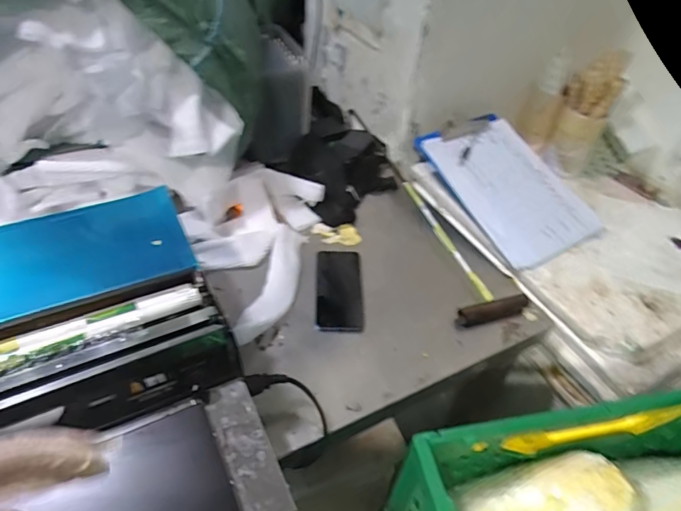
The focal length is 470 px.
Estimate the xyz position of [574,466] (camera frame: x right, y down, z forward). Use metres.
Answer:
(0.226, 0.203, 0.455)

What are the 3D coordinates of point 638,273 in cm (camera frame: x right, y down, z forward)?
(51.0, 3.1, 80.6)

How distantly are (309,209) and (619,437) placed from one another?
59.5 centimetres

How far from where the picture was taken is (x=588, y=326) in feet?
2.341

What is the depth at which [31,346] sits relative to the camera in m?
0.463

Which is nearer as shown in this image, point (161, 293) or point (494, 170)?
point (161, 293)

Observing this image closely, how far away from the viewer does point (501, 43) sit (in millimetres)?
890

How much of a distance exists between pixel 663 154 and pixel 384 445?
76.7cm

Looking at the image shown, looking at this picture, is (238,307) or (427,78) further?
(427,78)

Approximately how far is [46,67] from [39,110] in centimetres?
10.6

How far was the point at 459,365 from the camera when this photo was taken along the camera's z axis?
26.22 inches

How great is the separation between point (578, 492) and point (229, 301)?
1.690 feet

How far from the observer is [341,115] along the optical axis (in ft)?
3.784

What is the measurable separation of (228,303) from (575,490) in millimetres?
511

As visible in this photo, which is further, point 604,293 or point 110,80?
point 604,293

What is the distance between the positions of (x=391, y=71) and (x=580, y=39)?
37.4cm

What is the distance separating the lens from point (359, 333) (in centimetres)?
69.4

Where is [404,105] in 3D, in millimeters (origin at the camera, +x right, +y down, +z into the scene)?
(129, -302, 949)

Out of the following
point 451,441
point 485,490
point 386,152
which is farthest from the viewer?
point 386,152

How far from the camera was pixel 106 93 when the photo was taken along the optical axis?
2.263 ft

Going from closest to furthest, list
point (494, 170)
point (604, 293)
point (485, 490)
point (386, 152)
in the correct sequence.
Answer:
point (485, 490), point (604, 293), point (494, 170), point (386, 152)

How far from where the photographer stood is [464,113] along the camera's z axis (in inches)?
39.60

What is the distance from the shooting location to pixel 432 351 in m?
0.684
